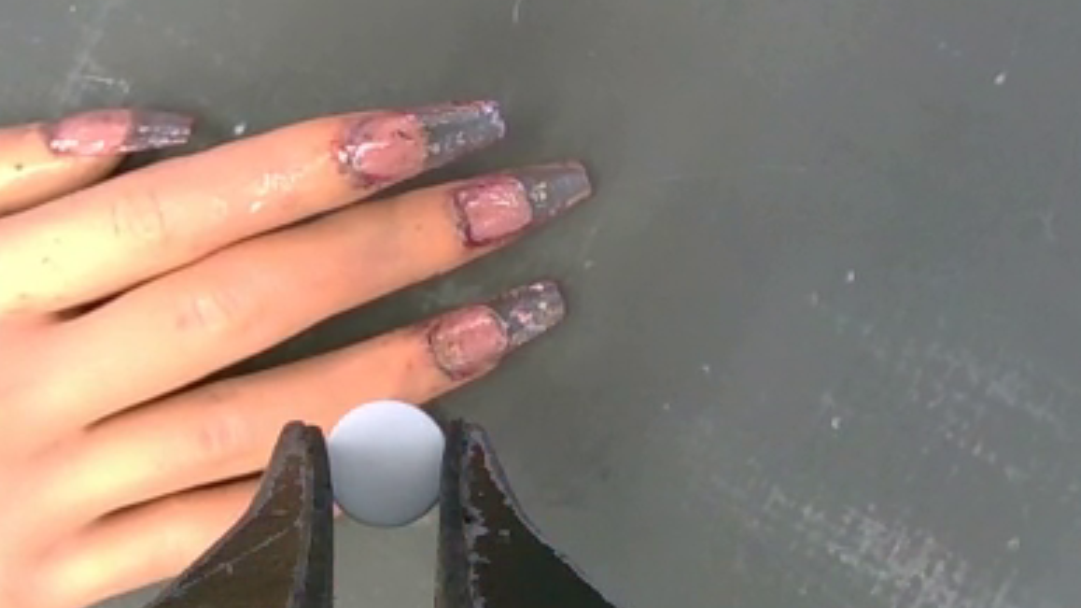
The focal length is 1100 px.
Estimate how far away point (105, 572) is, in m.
0.185
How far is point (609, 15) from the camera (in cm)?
18.6
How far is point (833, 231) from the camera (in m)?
0.179
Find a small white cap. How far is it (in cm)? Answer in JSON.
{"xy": [387, 444], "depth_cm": 13.4}
